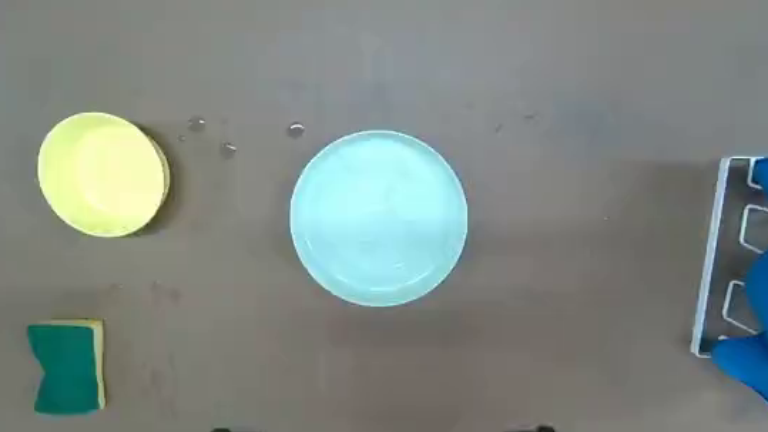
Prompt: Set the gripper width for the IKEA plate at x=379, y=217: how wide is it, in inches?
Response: 7.2 in

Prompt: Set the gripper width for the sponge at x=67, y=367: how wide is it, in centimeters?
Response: 6.7 cm

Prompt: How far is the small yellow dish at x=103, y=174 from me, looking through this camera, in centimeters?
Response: 56.4 cm

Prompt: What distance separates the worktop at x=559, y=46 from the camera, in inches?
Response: 22.0 in

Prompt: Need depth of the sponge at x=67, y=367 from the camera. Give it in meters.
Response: 0.598 m

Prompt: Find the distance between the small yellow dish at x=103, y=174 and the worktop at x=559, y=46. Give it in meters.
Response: 0.486 m

